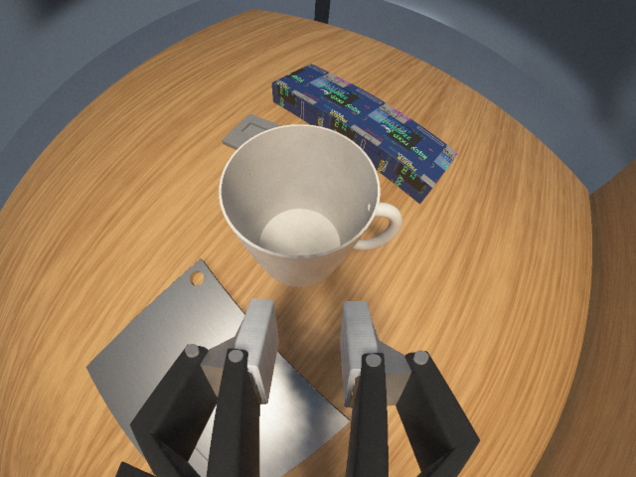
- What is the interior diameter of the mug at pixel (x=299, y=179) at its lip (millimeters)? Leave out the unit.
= 97
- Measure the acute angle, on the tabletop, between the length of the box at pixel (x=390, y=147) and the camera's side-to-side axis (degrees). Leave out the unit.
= 42
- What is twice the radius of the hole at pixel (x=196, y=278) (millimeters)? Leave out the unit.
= 16
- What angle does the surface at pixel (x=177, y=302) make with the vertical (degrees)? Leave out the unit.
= 90
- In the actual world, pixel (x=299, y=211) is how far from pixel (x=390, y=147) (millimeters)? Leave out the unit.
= 124
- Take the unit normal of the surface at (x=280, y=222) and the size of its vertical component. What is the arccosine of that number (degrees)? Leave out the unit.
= 0
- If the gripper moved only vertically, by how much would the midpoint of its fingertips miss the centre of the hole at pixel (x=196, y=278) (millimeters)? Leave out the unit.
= 116
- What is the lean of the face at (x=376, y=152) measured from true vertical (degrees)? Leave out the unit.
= 1
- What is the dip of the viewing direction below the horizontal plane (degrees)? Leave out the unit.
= 67
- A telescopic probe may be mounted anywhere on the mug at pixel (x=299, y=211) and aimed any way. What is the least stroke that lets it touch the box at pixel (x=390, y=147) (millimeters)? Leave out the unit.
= 89
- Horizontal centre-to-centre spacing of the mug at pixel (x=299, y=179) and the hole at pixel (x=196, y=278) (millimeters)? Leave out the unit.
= 108
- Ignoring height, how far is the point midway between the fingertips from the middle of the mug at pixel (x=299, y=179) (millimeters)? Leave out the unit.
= 85
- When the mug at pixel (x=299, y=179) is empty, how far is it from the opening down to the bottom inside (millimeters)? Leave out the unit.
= 110
